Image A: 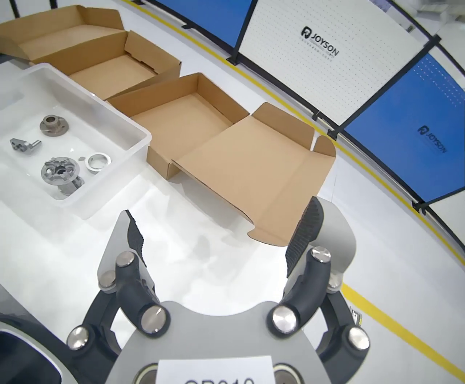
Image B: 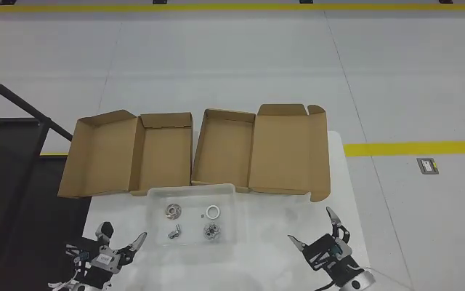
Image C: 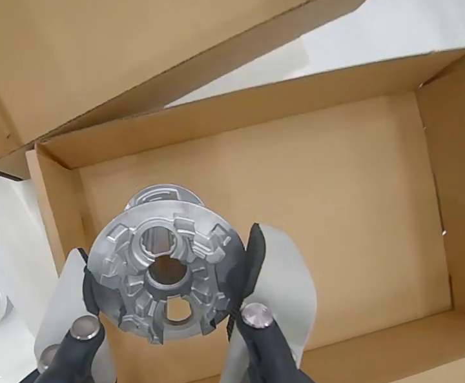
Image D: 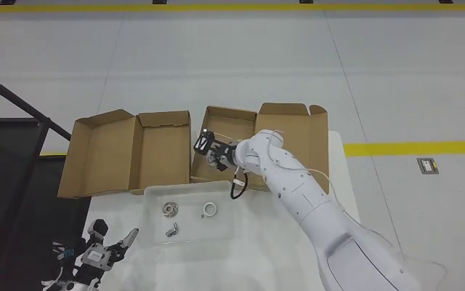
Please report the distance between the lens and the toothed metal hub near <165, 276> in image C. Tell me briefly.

The toothed metal hub near <165, 276> in image C sits about 10.5 cm away.

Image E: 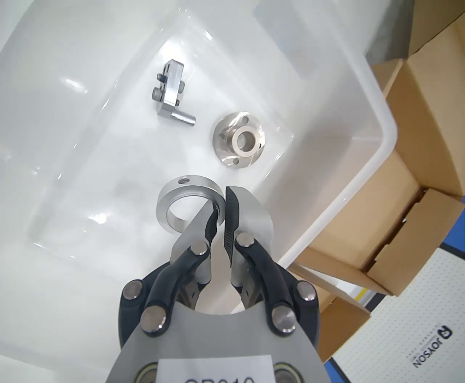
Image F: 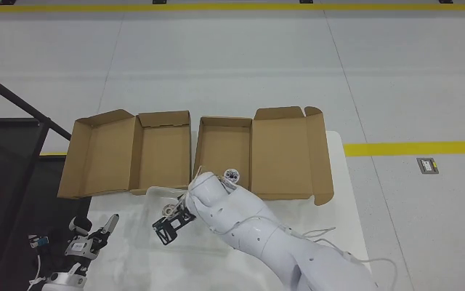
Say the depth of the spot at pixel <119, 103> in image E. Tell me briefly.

I'd say 15.7 cm.

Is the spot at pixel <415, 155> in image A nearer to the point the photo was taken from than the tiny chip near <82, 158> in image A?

nope

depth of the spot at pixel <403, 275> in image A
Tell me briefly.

121.6 cm from the camera.

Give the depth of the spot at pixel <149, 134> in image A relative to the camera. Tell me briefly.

The spot at pixel <149, 134> in image A sits about 33.3 cm away.

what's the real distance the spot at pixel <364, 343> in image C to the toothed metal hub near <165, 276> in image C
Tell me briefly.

21.6 cm or so.

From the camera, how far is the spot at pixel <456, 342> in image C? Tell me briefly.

Its depth is about 23.3 cm.

